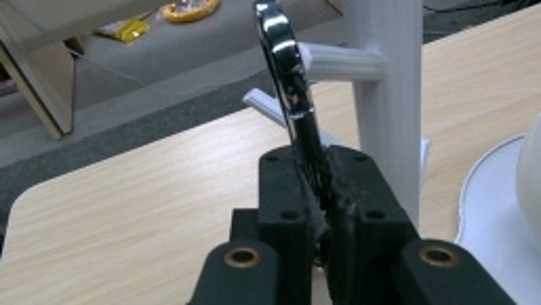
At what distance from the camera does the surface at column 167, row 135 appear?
66.4 in
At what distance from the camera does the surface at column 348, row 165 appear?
4.0 in
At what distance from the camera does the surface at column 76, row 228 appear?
14.7 in
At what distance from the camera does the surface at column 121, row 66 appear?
85.5 in
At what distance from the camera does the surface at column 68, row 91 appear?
79.4 in
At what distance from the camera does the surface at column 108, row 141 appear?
68.4 in
